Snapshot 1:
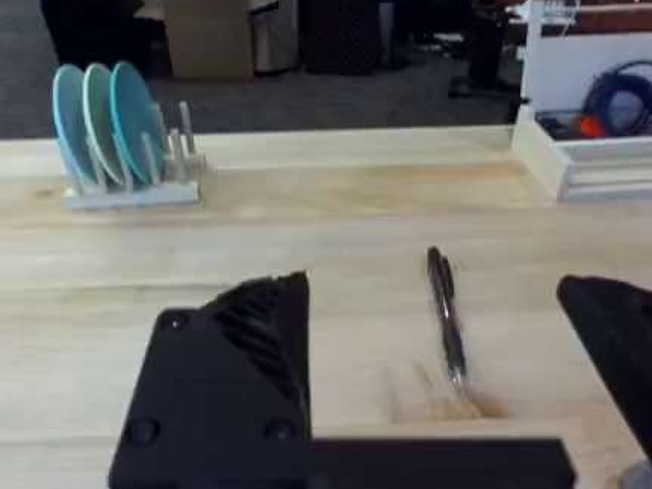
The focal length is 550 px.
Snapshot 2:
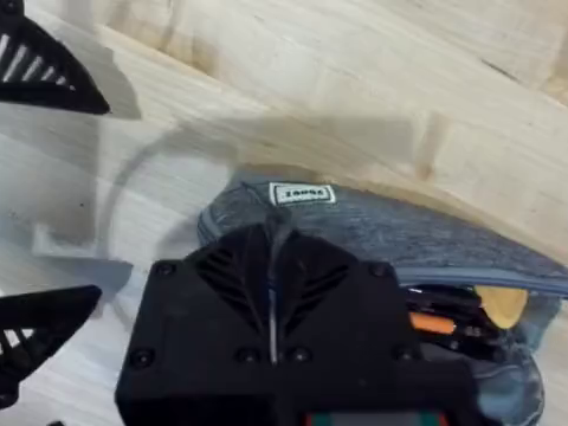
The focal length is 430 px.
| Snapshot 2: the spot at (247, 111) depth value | 28.7 centimeters. |
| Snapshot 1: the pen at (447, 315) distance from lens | 39.8 centimeters. |
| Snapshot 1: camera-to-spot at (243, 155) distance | 61.0 centimeters. |
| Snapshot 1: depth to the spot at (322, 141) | 63.6 centimeters. |
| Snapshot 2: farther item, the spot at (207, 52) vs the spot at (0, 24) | The spot at (207, 52). |
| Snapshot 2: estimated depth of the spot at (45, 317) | 20.3 centimeters. |
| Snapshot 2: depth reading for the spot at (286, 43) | 28.4 centimeters. |
